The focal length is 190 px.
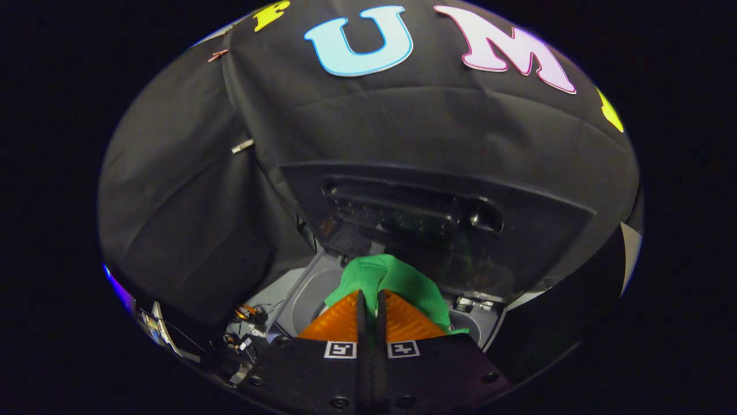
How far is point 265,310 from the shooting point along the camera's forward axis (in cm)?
116.6

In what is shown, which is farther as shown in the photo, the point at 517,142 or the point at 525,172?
the point at 525,172

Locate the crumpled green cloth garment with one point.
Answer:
(397, 282)

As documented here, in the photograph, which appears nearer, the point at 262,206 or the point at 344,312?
the point at 344,312

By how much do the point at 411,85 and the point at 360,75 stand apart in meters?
0.147

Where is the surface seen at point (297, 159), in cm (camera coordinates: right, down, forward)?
(-31.5, -26.9, 71.3)

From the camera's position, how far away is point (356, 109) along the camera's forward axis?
1.543 feet

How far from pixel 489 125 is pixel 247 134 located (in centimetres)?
95.1

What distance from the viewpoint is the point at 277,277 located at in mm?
1283

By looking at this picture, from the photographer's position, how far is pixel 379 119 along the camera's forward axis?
474mm

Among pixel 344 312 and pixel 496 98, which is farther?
pixel 496 98

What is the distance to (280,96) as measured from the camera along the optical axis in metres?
0.493

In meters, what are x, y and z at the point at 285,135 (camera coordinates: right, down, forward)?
(-0.350, -0.366, 0.634)

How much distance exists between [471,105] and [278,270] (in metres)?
1.569

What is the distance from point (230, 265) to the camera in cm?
91.0

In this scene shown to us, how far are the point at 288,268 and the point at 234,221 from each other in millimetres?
659

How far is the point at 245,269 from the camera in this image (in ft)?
3.354

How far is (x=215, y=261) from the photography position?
0.804m
